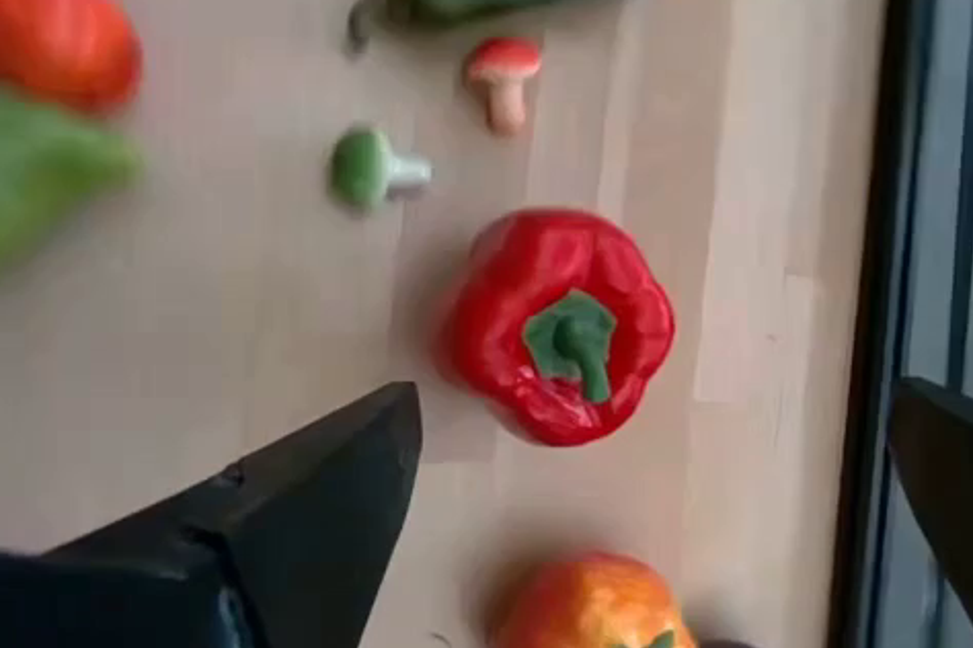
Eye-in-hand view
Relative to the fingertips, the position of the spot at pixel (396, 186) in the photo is higher.
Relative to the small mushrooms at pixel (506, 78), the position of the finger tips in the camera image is lower.
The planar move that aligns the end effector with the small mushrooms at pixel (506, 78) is 2 inches to the left and 2 inches up.
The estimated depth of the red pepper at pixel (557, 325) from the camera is 8 inches.
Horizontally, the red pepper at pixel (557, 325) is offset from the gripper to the left.
